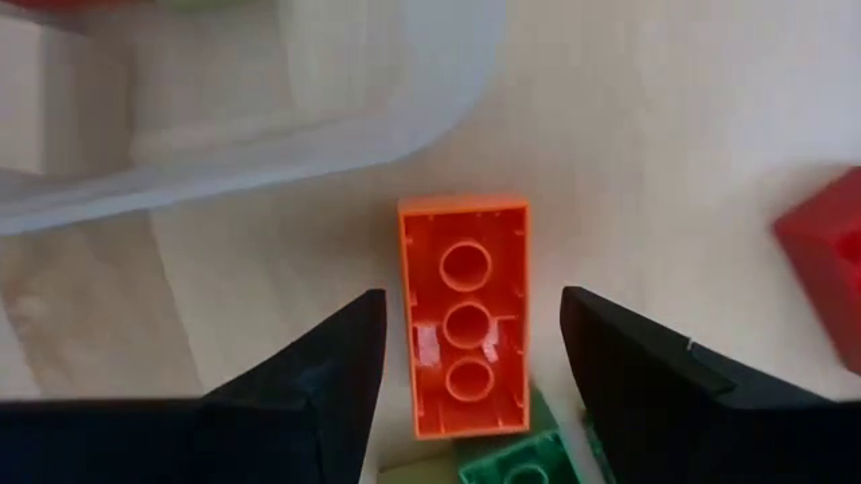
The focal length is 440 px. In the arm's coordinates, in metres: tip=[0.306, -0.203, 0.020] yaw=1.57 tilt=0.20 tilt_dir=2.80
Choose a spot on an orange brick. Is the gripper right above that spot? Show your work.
Orange brick: at (463, 319)
Where the gripper would land: (468, 311)
Gap right in the picture ≈ -0.001 m
Gap up in the picture ≈ -0.002 m
Picture right, in the arm's axes = (cos(yaw), sin(yaw)) = (cos(1.57), sin(1.57)) = (0.001, 1.000)
Picture up, in the arm's axes = (-sin(yaw), cos(yaw)) = (-1.000, 0.001)
Move = gap right × picture right + gap up × picture up = -0.001 × (0.001, 1.000) + (-0.002) × (-1.000, 0.001) = (0.002, -0.001) m
Goal = tip + move = (0.306, -0.203) + (0.002, -0.001) = (0.308, -0.204) m
Length of the move = √(0.002² + (-0.001)²) = 0.002 m
Lined up (within 0.02 m)? 0.002 < 0.02, so yes
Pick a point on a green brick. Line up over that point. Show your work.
Green brick: at (518, 456)
Where the gripper would land: (468, 311)
Gap right in the picture ≈ 0.016 m
Gap up in the picture ≈ -0.046 m
Picture right, in the arm's axes = (cos(yaw), sin(yaw)) = (cos(1.57), sin(1.57)) = (0.001, 1.000)
Picture up, in the arm's axes = (-sin(yaw), cos(yaw)) = (-1.000, 0.001)
Move = gap right × picture right + gap up × picture up = 0.016 × (0.001, 1.000) + (-0.046) × (-1.000, 0.001) = (0.046, 0.016) m
Goal = tip + move = (0.306, -0.203) + (0.046, 0.016) = (0.352, -0.187) m
Length of the move = √(0.046² + 0.016²) = 0.049 m
Already lined up (within 0.02 m)? 0.049 ≥ 0.02, so no
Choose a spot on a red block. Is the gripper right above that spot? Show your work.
Red block: at (822, 274)
Where the gripper would land: (468, 311)
Gap right in the picture ≈ 0.108 m
Gap up in the picture ≈ 0.006 m
Picture right, in the arm's axes = (cos(yaw), sin(yaw)) = (cos(1.57), sin(1.57)) = (0.001, 1.000)
Picture up, in the arm's axes = (-sin(yaw), cos(yaw)) = (-1.000, 0.001)
Move = gap right × picture right + gap up × picture up = 0.108 × (0.001, 1.000) + 0.006 × (-1.000, 0.001) = (-0.006, 0.108) m
Goal = tip + move = (0.306, -0.203) + (-0.006, 0.108) = (0.300, -0.095) m
Length of the move = √((-0.006)² + 0.108²) = 0.108 m
Lined up (within 0.02 m)? 0.108 ≥ 0.02, so no
